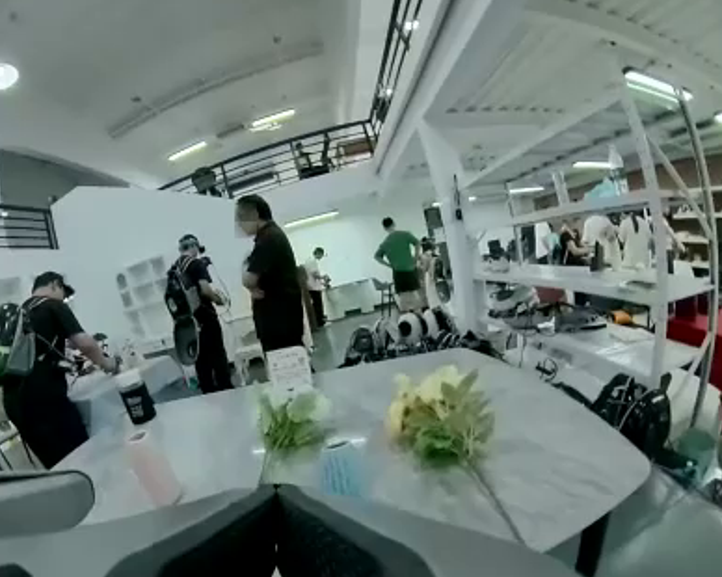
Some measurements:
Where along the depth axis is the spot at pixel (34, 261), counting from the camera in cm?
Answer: 251 centimetres
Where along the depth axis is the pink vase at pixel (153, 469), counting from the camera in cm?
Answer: 28 centimetres
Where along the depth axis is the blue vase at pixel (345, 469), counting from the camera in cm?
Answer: 24 centimetres
